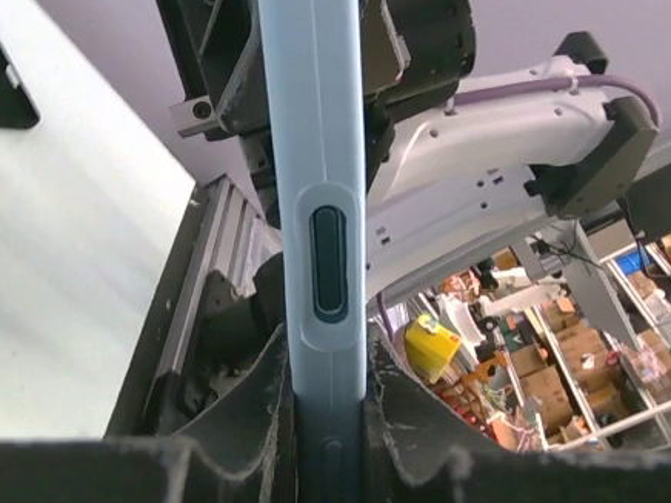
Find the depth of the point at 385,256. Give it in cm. Roughly 50.8 cm from the viewpoint.
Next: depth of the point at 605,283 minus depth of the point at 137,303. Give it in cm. About 53.2 cm further away.
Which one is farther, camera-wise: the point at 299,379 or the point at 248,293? The point at 248,293.
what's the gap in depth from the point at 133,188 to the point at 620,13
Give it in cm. The point at 620,13 is 12.1 cm farther back.
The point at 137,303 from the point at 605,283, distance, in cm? Around 84.7 cm, point to point.
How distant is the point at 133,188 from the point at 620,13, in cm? Just about 62.0 cm.
